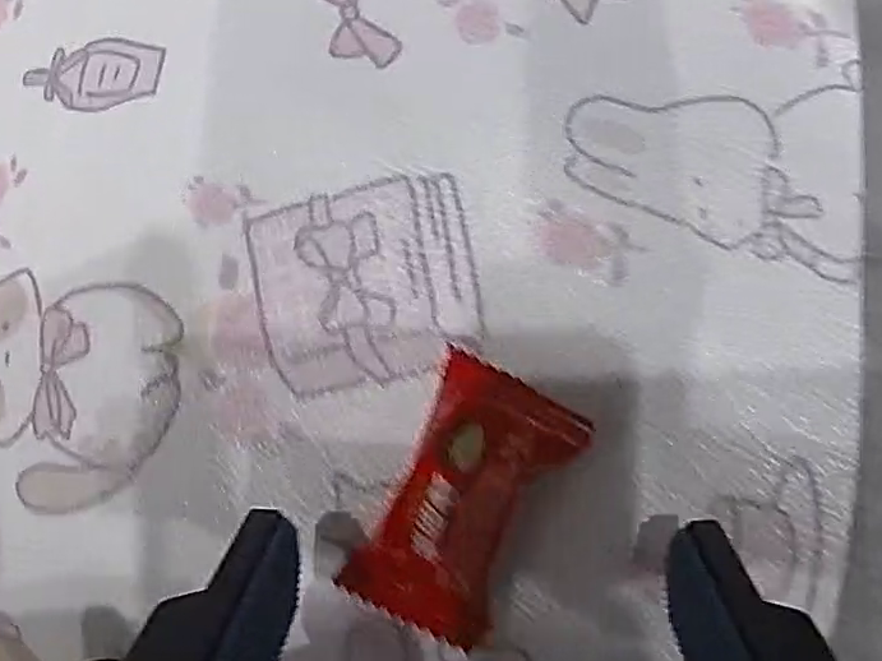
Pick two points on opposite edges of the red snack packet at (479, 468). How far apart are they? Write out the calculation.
Real size ≈ 4.0 cm
Opposite edges: (399, 620), (525, 384)
Size in the image = √((525 - 399)² + (620 - 384)²) = 268 px
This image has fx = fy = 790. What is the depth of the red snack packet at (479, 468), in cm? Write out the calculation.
Distance from the camera = focal length × real size / size in the image = 790 × 4.0 / 268 = 11.8 cm
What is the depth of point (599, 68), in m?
0.13
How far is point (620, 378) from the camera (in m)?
0.12
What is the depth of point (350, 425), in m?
0.13
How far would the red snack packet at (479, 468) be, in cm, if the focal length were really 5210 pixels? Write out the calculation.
Distance from the camera = focal length × real size / size in the image = 5210 × 4.0 / 268 = 77.8 cm
